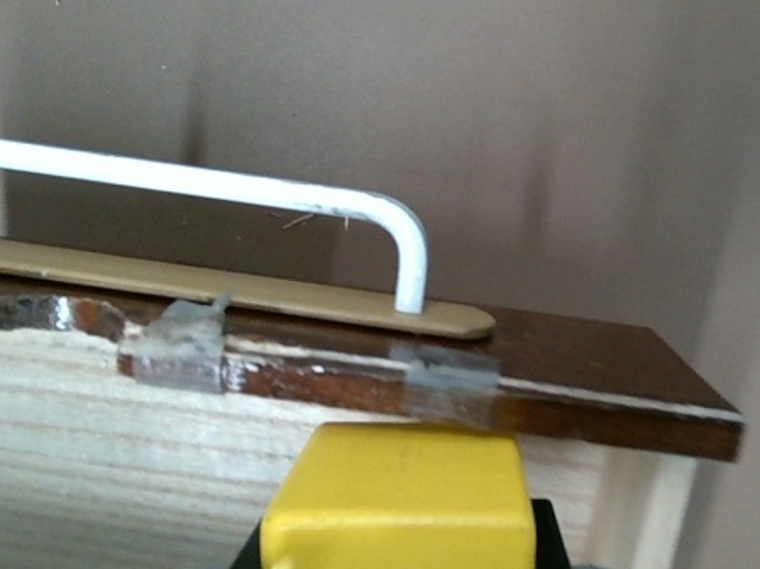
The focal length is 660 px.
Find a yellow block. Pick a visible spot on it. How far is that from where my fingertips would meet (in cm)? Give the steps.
Where the fingertips would meet: at (416, 534), depth ≈ 16.4 cm
Yellow block: at (396, 537), depth ≈ 12.4 cm
Forward = object depth − fingertip depth = 12.4 − 16.4 = -4.0 cm
Right of the fingertips ≈ -0.1 cm
Down from the fingertips ≈ -1.4 cm
Distance = √(forward² + right² + down²) = √((-4.0)² + (-0.1)² + (-1.4)²) = 4.2 cm
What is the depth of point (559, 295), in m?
0.329
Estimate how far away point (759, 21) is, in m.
0.293
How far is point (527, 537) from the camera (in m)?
0.122
